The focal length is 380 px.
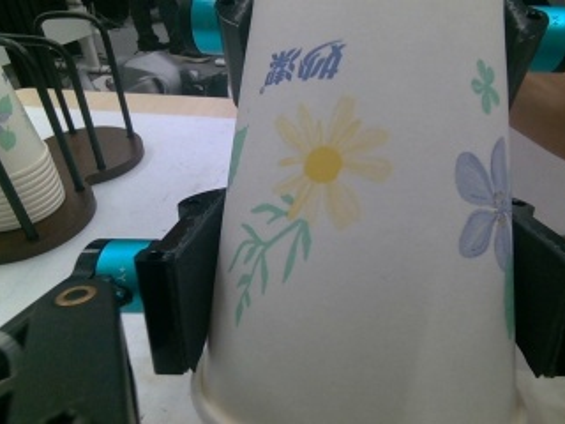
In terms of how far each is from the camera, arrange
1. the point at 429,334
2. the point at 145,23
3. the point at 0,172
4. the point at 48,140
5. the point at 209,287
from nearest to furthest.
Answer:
the point at 429,334, the point at 209,287, the point at 0,172, the point at 48,140, the point at 145,23

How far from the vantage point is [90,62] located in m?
2.29

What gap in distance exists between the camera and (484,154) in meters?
0.06

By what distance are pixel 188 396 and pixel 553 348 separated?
0.20 meters

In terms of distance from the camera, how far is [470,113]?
61mm

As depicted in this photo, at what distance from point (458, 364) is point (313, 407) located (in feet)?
0.08

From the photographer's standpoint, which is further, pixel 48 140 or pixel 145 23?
pixel 145 23

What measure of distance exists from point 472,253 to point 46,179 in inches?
13.00

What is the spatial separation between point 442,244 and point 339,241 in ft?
0.05

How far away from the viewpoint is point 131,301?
73 millimetres

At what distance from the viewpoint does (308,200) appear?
0.204ft

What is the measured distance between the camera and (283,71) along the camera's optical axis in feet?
0.22

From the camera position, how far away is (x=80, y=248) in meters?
0.31

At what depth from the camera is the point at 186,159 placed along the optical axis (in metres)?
0.43

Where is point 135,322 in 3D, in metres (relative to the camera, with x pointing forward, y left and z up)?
(0.255, 0.095, -0.071)

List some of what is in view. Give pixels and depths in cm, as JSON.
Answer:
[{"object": "cup", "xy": [366, 230], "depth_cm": 5.9}]

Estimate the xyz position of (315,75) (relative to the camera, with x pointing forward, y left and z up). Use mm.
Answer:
(63, -6, 23)

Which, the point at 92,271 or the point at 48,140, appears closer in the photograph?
the point at 92,271
